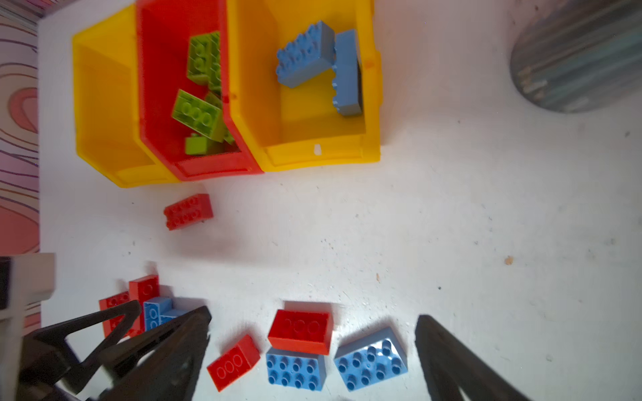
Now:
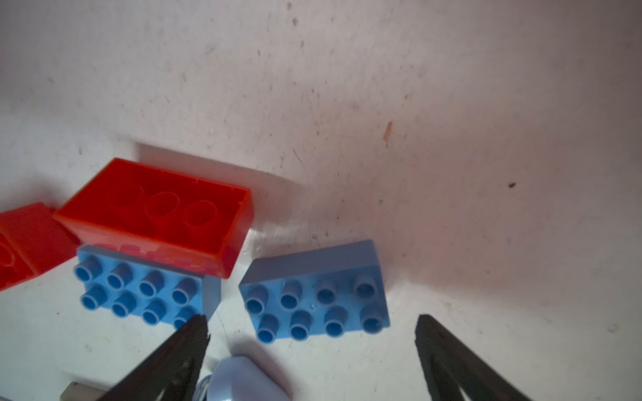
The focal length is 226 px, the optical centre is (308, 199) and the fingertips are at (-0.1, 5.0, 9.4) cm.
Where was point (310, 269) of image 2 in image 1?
[364, 345]
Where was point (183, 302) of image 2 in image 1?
[311, 372]
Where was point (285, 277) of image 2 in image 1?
[353, 351]
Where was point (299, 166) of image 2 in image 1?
[347, 297]
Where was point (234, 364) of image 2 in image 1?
out of view
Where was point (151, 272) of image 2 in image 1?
[296, 359]
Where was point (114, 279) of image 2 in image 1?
[282, 364]
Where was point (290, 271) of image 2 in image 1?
[355, 348]
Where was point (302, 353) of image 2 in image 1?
out of view
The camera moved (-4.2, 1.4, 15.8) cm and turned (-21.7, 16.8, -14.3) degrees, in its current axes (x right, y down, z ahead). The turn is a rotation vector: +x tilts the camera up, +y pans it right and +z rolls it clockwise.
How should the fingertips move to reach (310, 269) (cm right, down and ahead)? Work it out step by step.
Match in image 1: (364, 345)
Lens distortion: small, but non-square pixels can throw off triangulation
Depth: about 9.9 cm
Right of the camera: about 0.1 cm
Down from the camera: about 2.9 cm
Offset = (right, down, depth) - fingertips = (0.1, 2.9, 9.9) - (-0.1, 5.0, 9.4) = (0.2, -2.1, 0.5) cm
Would closing now pinch that exact spot? maybe
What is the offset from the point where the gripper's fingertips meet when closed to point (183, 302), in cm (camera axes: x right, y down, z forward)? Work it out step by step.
Match in image 1: (311, 372)
Lens distortion: small, but non-square pixels can throw off triangulation
Depth: about 10.5 cm
Right of the camera: about -5.8 cm
Down from the camera: about 4.5 cm
Offset = (right, down, depth) - fingertips = (-5.8, 4.5, 10.5) - (-0.1, 5.0, 9.4) = (-5.7, -0.5, 1.1) cm
Would closing now pinch that exact spot? no
